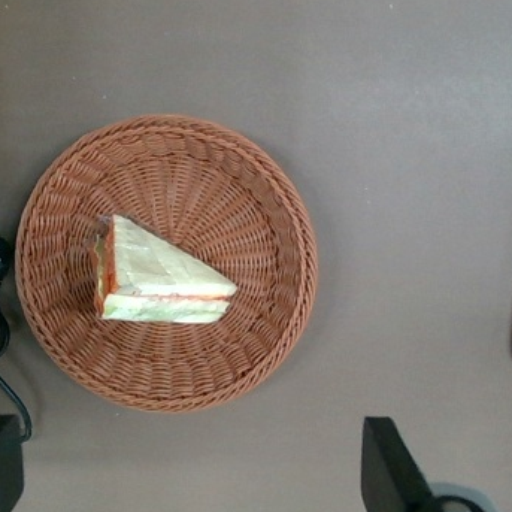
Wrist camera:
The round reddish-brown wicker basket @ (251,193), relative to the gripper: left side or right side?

Right.

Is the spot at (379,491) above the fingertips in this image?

No.

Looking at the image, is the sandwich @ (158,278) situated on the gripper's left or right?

Left.

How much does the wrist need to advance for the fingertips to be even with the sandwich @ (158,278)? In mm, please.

350 millimetres.

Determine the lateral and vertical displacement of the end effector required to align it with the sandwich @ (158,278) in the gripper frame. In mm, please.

Left: 58 millimetres, then down: 41 millimetres.

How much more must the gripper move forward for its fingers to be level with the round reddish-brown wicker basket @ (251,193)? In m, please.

0.431 metres.

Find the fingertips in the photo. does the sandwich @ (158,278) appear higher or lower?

Higher.

